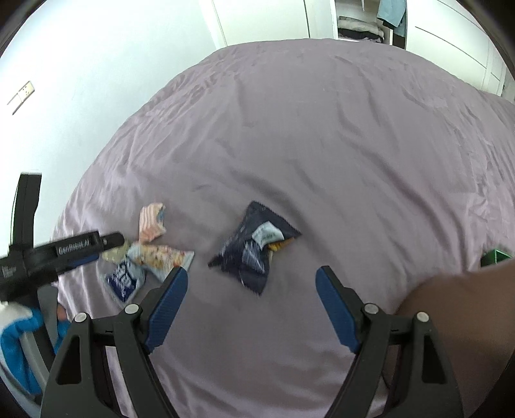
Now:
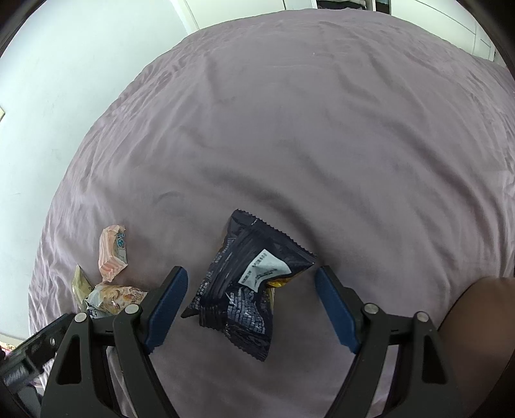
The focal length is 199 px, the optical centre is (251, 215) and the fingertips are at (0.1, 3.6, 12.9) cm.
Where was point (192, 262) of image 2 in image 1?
[218, 230]
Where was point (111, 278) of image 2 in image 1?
[151, 239]
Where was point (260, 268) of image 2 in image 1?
[265, 231]
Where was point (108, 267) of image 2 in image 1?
[149, 231]
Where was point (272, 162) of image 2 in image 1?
[280, 172]
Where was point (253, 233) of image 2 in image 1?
[263, 215]
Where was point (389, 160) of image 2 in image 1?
[361, 178]
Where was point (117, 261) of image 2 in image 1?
[159, 227]
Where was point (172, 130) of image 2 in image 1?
[208, 140]
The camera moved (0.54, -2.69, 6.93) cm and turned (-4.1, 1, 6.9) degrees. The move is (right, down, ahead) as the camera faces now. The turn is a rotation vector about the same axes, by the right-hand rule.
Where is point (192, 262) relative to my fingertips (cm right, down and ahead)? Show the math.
In image 1: (218, 230)
Lens distortion: small
With the camera's turn undone = (218, 230) rotated by (4.1, -1, -6.9) degrees = (216, 220)
Shift in y = 220 − 262 = -42 px
Pixels from centre = 220 − 215 = 5 px
Depth = (focal length × move down − pixels from centre × move ahead) ÷ shift = (199 × (-2.69) − 5 × 6.93) ÷ (-42) = (-535.31 − 34.65) ÷ (-42) = -569.96 ÷ (-42) = 13.6 cm
Right of the camera ≈ -4.2 cm
Down from the camera ≈ 3.3 cm
Offset = (right, down, depth) − fingertips = (-4.2, 3.3, 13.6) − (0.1, 3.6, 12.9) = (-4.3, -0.3, 0.7) cm
If I closed now, would that point be between the fingertips? maybe
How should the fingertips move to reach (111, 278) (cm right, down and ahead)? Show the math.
In image 1: (151, 239)
Lens distortion: too large to triangulate
Depth by eye ≈ 12.7 cm
Right of the camera ≈ -11.4 cm
Down from the camera ≈ 5.2 cm
Offset = (right, down, depth) − fingertips = (-11.4, 5.2, 12.7) − (0.1, 3.6, 12.9) = (-11.5, 1.6, -0.2) cm
If I closed now, would that point be between the fingertips? no
